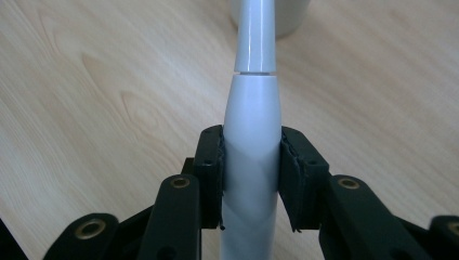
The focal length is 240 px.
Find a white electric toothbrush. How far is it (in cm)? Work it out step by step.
Pixel: (252, 116)
Edge pixels: (223, 129), (280, 130)
Size in pixels = √((280 - 223)² + (130 - 129)²) = 57 px
True size ≈ 2.2 cm
Depth = focal length · true size / size in pixels = 240 · 2.2 / 57 = 9.3 cm
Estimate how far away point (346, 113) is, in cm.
19.2
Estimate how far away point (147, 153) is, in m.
0.188
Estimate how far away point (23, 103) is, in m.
0.201
